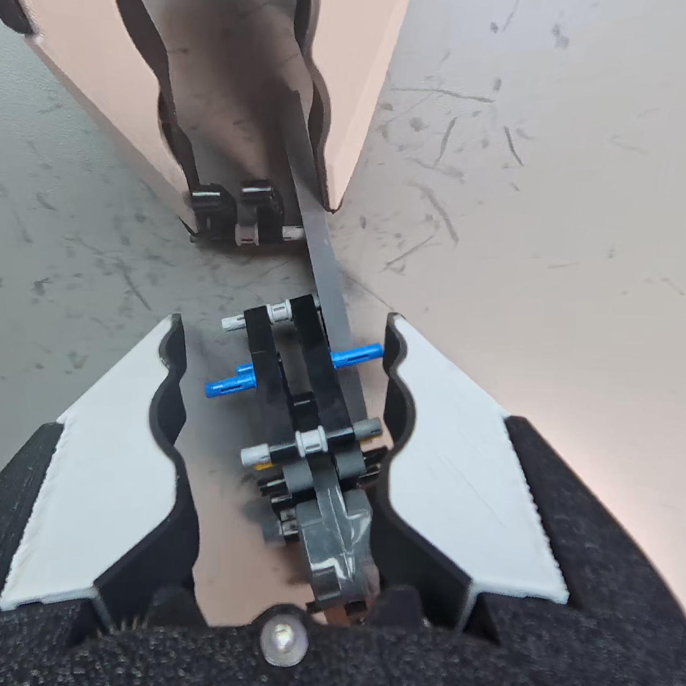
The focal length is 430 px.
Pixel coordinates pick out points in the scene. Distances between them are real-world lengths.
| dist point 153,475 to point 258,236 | 93 mm. |
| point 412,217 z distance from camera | 162 mm. |
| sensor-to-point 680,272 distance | 188 mm. |
